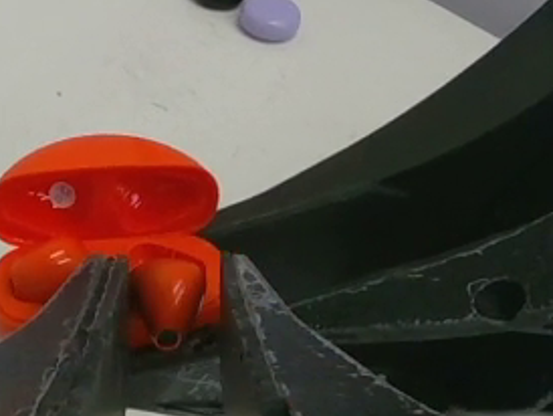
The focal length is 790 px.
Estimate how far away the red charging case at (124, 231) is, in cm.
16.6
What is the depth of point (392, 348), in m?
0.149
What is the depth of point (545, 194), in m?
0.167
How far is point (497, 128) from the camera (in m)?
0.160
